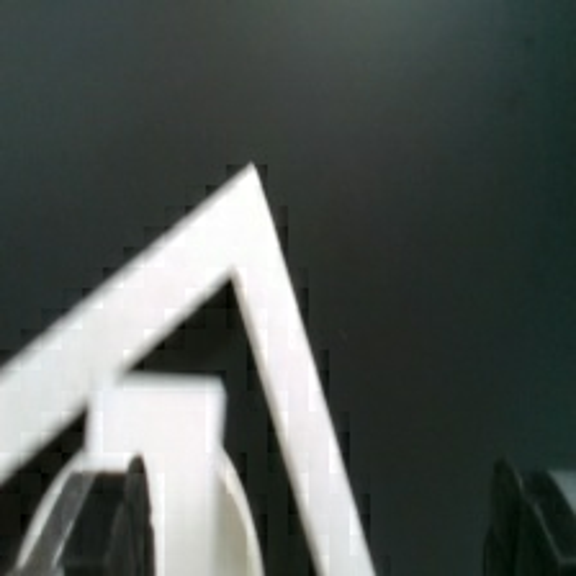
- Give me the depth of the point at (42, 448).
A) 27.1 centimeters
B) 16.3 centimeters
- B
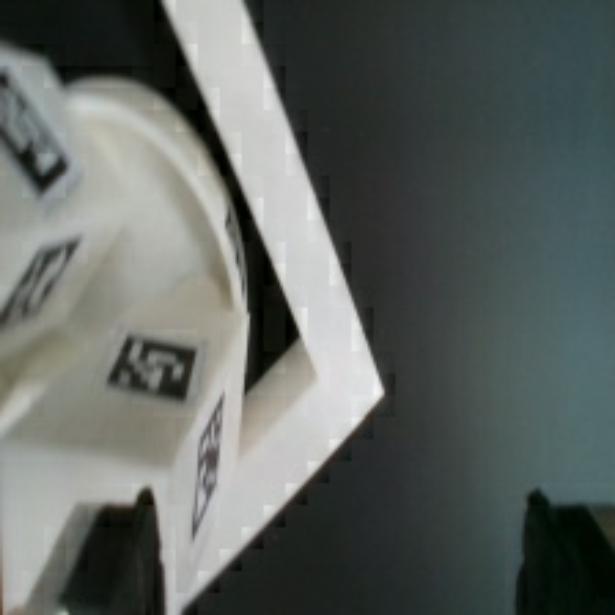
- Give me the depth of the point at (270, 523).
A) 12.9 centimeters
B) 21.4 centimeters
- B
